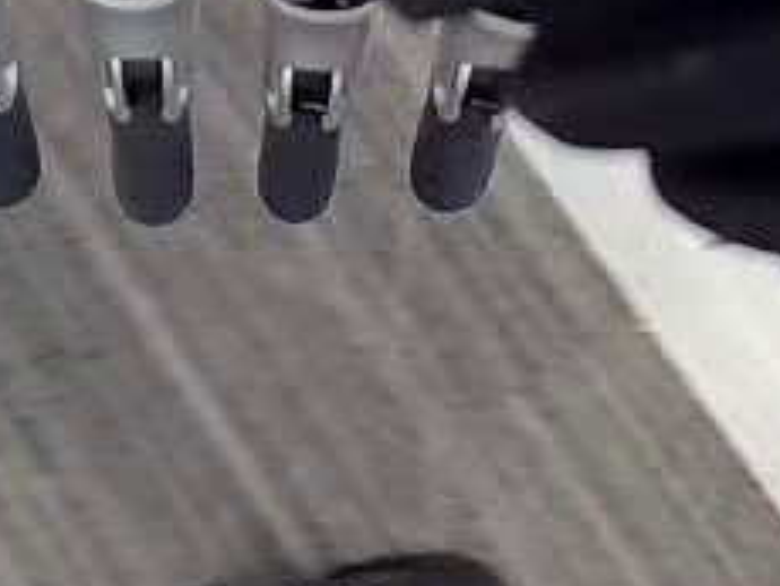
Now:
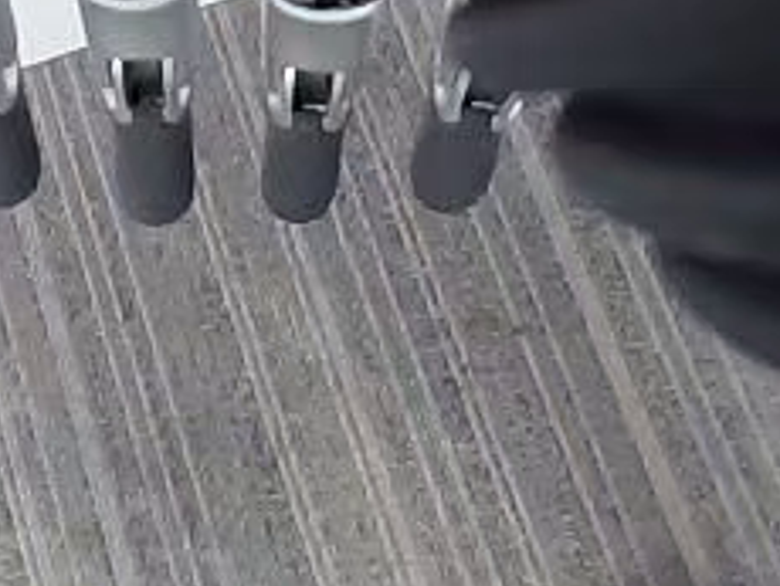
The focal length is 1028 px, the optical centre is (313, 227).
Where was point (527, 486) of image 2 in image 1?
[126, 504]
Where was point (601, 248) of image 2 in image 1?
[154, 259]
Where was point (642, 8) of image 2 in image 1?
on the gripper
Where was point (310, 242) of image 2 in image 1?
out of view
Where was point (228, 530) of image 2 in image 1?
out of view
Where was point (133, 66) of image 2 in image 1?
on the gripper
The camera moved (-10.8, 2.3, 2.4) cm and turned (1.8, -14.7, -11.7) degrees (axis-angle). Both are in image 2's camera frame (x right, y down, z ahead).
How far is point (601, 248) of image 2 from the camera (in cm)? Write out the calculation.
In image 1: (154, 259)
Lens distortion: small
With the camera's turn undone = (154, 259) rotated by (-1.8, 14.7, 11.7) degrees = (411, 285)
Shift in x = 411 - 601 = -190 px
Pixels from centre = 411 - 313 = 98 px
Depth = (focal length * move right - pixels from centre * move ahead) / shift = (1028 * (-10.8) - 98 * 2.4) / (-190) = (-11102.4 - 235.2) / (-190) = -11337.6 / (-190) = 59.7 cm
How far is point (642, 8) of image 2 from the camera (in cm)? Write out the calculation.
In image 1: it moves with the camera, so can't triangulate
Depth ~ 7.0 cm
